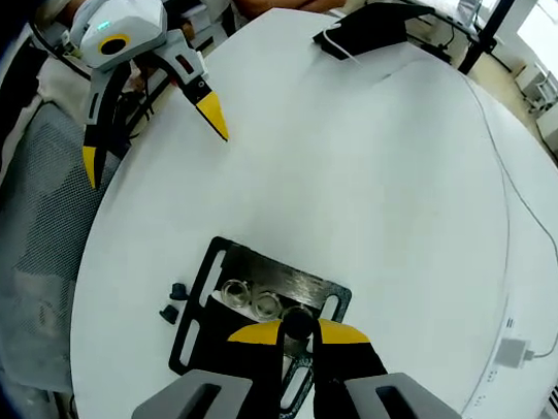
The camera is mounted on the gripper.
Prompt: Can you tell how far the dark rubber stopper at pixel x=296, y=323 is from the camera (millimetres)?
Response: 112 millimetres

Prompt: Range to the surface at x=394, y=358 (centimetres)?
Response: 15.8 centimetres

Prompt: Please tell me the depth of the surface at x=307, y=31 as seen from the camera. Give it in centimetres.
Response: 31.2 centimetres

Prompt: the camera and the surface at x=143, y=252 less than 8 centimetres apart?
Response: No

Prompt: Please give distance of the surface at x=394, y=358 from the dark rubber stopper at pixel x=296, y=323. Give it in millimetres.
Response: 141 millimetres

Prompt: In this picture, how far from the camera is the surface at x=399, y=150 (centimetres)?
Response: 22.5 centimetres

